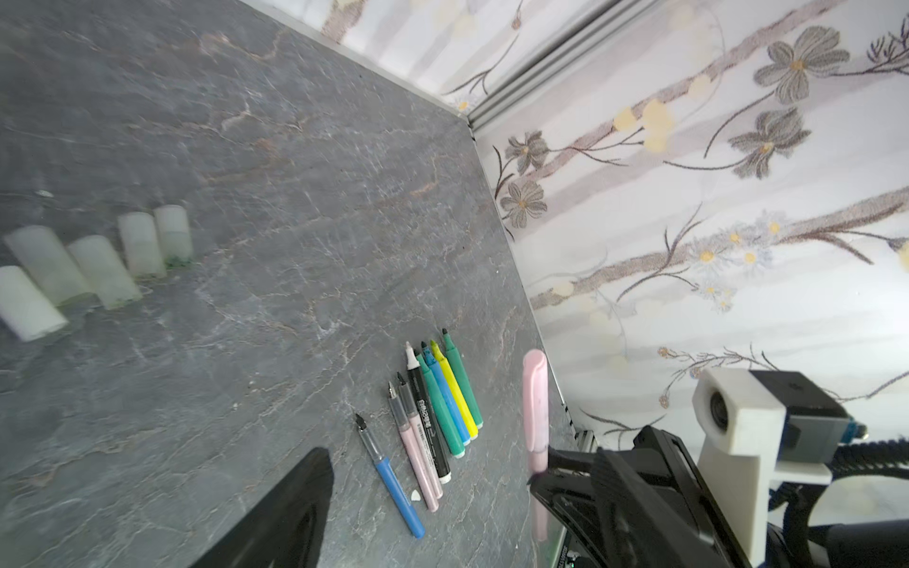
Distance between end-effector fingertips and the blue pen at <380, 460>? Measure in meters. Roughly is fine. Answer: About 0.21 m.
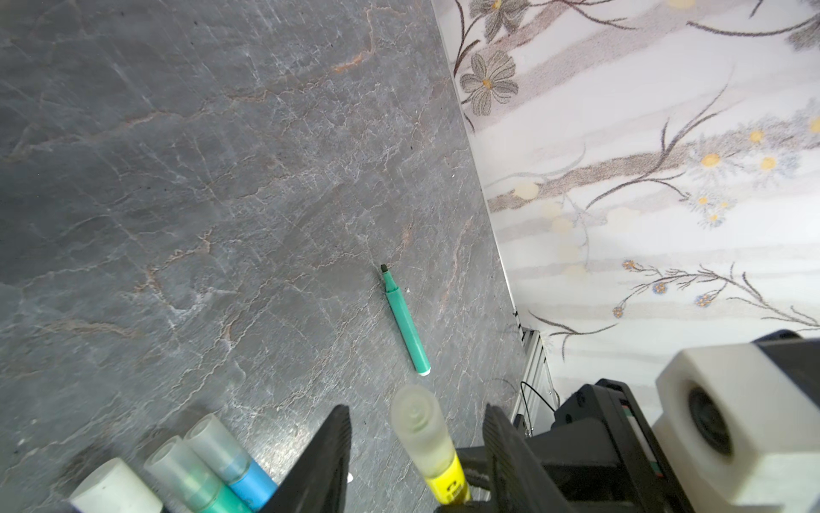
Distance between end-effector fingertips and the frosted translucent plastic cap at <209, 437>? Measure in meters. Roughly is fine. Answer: About 0.13 m.
